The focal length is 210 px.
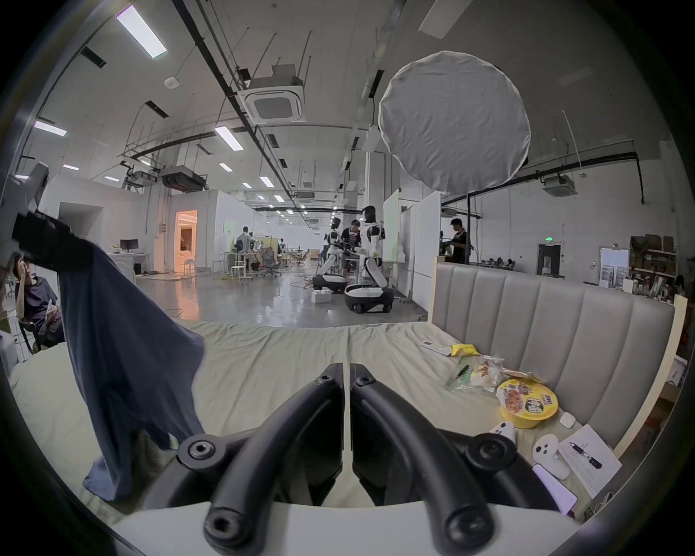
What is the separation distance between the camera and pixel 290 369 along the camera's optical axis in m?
0.62

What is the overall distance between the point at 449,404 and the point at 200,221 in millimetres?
7746

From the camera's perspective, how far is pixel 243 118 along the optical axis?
297.1cm

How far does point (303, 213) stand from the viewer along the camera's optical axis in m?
6.95

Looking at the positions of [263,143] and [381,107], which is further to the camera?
[263,143]

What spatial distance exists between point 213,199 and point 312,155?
3.85 m

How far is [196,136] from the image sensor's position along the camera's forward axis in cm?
328.4

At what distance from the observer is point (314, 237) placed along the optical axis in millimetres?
7220

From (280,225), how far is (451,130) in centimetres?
686.8

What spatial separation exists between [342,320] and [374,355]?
6.159 ft

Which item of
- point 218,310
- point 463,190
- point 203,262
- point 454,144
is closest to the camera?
point 454,144

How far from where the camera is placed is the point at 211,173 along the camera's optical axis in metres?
5.75

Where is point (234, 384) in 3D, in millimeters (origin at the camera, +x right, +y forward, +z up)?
(-333, 491, -311)

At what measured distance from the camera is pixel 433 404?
45.3 centimetres

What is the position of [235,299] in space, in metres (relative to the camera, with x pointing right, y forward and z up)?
(-2.114, 3.487, -0.394)

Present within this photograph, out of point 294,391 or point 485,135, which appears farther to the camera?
point 485,135

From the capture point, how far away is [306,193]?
6.97 m

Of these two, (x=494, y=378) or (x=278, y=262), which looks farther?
(x=278, y=262)

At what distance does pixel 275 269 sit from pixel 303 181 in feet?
11.67

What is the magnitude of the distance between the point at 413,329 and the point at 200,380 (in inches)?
37.85

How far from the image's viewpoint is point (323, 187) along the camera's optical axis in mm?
7334

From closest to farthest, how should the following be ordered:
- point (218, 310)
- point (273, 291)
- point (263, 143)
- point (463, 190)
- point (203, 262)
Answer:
1. point (463, 190)
2. point (218, 310)
3. point (273, 291)
4. point (263, 143)
5. point (203, 262)

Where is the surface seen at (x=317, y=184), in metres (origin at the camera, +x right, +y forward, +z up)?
(-1.142, 7.282, 3.566)
